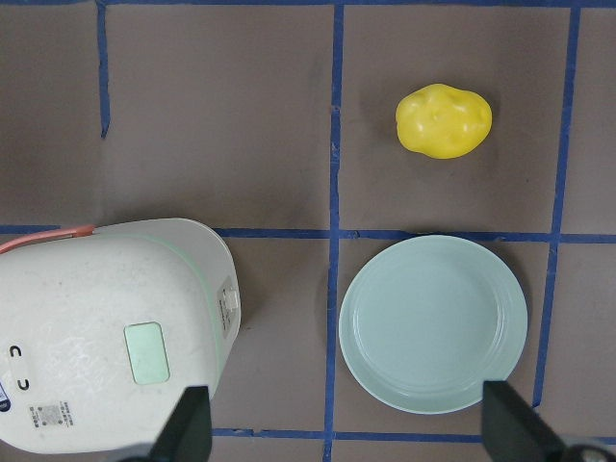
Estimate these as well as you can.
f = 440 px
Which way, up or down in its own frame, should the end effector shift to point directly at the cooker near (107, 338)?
In the gripper frame, pointing straight at the cooker near (107, 338) requires the gripper to move down.
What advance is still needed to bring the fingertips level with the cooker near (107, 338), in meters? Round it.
Along the gripper's pointing direction, the cooker near (107, 338) lies ahead of the fingertips by 0.15 meters.
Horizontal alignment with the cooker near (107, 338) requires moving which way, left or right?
To reach the cooker near (107, 338), the hand has to go left.
